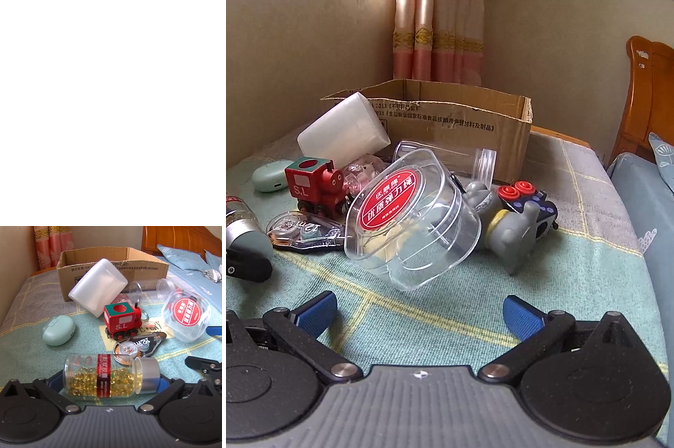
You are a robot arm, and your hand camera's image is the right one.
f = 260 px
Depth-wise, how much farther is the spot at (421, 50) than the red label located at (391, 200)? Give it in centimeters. Around 43.3 centimeters, I think.
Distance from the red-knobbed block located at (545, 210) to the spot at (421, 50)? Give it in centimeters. I'd say 60.9 centimeters.
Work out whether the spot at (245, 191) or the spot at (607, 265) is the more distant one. the spot at (245, 191)
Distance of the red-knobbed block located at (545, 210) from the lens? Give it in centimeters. It's 19.8 centimeters away.
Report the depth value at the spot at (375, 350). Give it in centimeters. About 12.1 centimeters from the camera.
